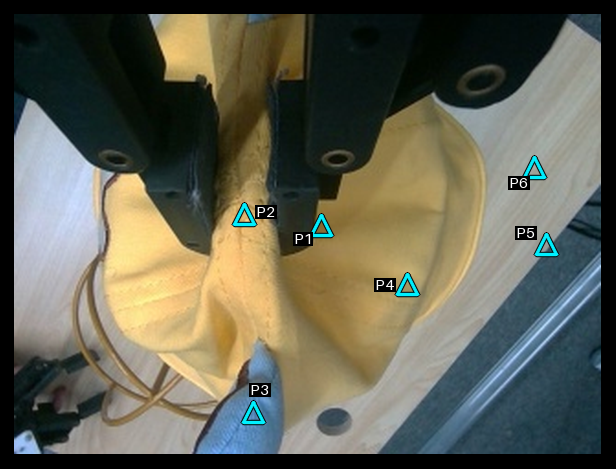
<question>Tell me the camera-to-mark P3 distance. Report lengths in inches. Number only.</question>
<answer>3.2</answer>
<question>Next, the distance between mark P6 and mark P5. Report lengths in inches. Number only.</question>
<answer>3.9</answer>
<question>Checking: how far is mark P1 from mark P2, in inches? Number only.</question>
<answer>2.0</answer>
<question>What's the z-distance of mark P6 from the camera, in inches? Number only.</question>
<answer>18.3</answer>
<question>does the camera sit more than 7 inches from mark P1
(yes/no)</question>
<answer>no</answer>
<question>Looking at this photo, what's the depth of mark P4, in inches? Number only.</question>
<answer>5.7</answer>
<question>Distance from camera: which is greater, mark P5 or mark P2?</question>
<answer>mark P5</answer>
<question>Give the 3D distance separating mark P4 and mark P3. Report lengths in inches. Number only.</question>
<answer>3.2</answer>
